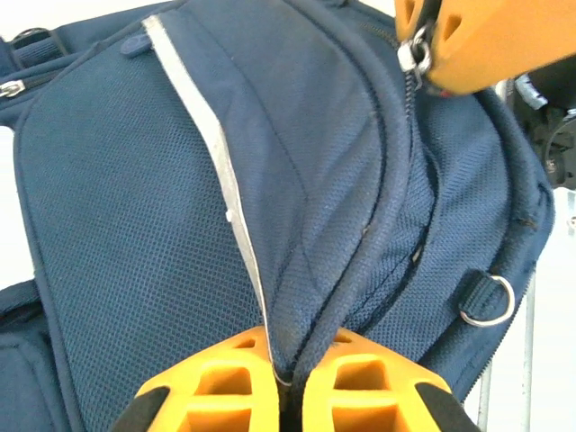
Operator: Depth estimate for the spot at <481, 50>, please.
A) 7.0 centimetres B) 11.3 centimetres
Robot: A)
Operator: Depth estimate for the spot at <301, 321>, please.
A) 7.4 centimetres B) 14.4 centimetres C) 3.8 centimetres
Robot: A)
Operator: Depth estimate for the spot at <304, 391>, please.
A) 4.2 centimetres B) 6.1 centimetres
Robot: B)
Operator: Depth estimate for the spot at <518, 395>, please.
A) 24.5 centimetres B) 53.5 centimetres
Robot: A)
Operator: Depth estimate for the spot at <526, 90>, please.
A) 29.7 centimetres B) 52.5 centimetres
Robot: A)
Operator: Depth estimate for the spot at <319, 323>, please.
A) 15.4 centimetres B) 7.3 centimetres C) 68.0 centimetres D) 32.4 centimetres
Robot: B)
Operator: How far apart, point to point, are the spot at <526, 90> and the spot at <304, 391>?
A) 7.1 centimetres B) 15.5 centimetres C) 34.0 centimetres D) 3.2 centimetres
Robot: C)
Operator: How far does the camera sit from the spot at <248, 353>?
A) 7.5 centimetres B) 5.1 centimetres
Robot: A)
